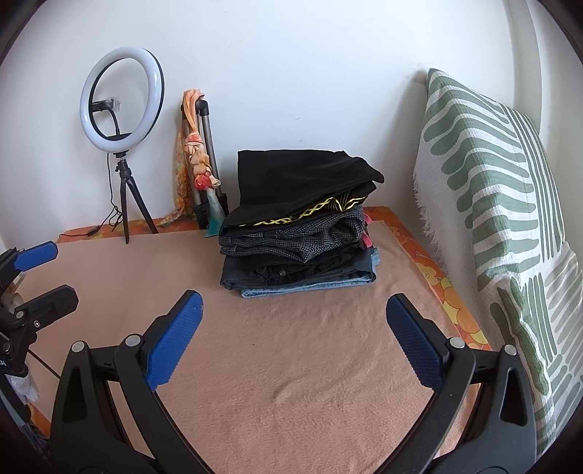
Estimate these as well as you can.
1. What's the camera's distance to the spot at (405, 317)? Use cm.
Around 8.4 centimeters.
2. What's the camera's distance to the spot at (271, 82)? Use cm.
Around 42.2 centimeters.
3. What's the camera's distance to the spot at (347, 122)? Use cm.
Around 48.6 centimeters.
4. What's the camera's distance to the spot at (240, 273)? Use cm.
Around 32.0 centimeters.
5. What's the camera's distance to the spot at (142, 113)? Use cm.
Around 41.0 centimeters.
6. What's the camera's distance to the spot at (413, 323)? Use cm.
Around 7.6 centimeters.
